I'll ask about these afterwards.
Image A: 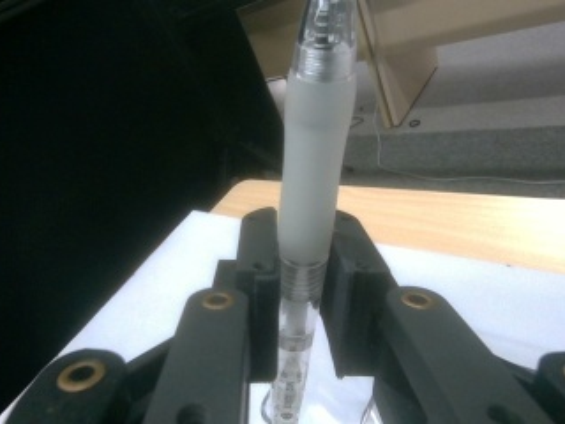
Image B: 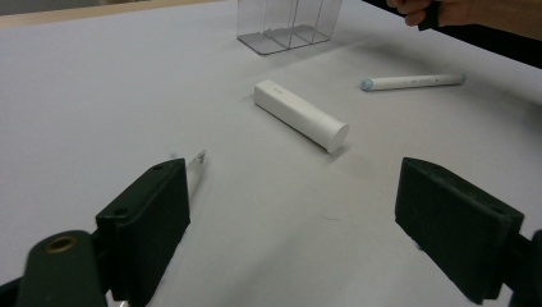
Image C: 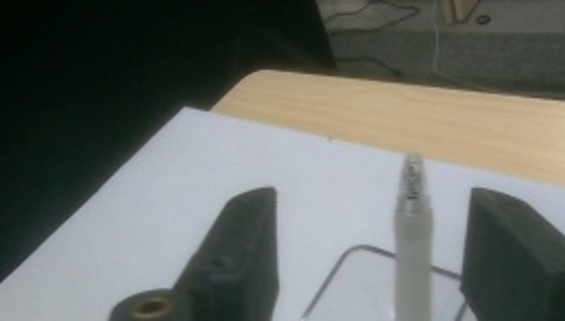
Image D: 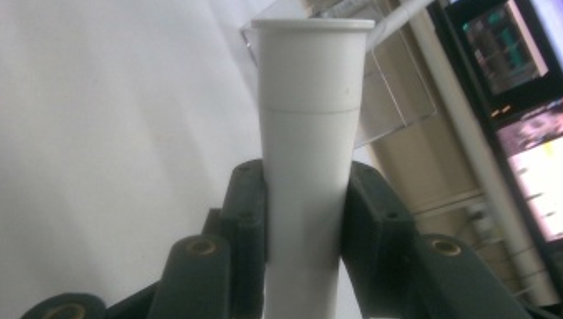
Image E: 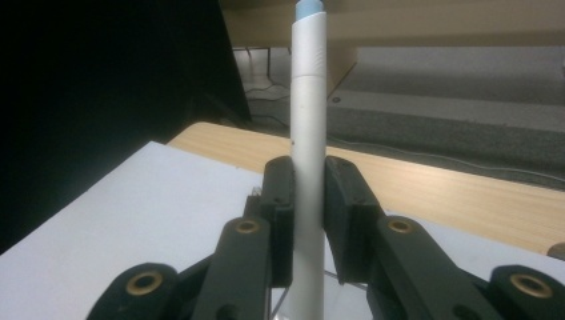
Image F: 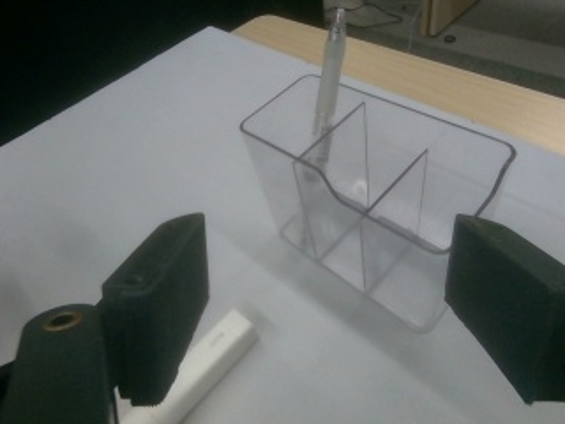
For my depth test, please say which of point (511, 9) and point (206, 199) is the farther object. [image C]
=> Point (511, 9).
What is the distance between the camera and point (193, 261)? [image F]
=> 3.4 in.
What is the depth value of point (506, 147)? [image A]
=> 56.4 in.
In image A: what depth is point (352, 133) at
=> 74.4 in.
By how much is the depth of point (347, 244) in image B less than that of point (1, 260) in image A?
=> 28.7 in.
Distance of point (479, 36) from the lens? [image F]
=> 63.5 in.
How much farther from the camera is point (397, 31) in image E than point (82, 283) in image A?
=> 14.4 in.
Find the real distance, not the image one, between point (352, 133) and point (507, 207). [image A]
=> 62.1 in.
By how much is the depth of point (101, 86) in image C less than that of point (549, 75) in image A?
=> 23.4 in.
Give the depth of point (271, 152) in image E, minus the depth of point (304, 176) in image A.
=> 14.2 in.
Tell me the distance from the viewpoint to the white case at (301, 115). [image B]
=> 9.0 in.
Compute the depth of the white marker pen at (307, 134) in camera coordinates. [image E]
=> 3.6 in.
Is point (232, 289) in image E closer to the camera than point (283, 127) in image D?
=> Yes.
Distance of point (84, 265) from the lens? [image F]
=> 12.1 in.
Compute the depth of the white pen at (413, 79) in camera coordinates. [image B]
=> 12.4 in.
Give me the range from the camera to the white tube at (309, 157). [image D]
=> 3.2 in.
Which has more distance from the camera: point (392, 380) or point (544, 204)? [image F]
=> Point (544, 204).
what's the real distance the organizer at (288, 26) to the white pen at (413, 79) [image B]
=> 6.3 in.
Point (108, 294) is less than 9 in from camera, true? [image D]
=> Yes.
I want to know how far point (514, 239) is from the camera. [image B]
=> 2.5 in.
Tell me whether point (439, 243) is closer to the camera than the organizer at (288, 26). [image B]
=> Yes.
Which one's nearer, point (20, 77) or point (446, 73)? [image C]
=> Point (20, 77).
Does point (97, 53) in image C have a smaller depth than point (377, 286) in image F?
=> No.
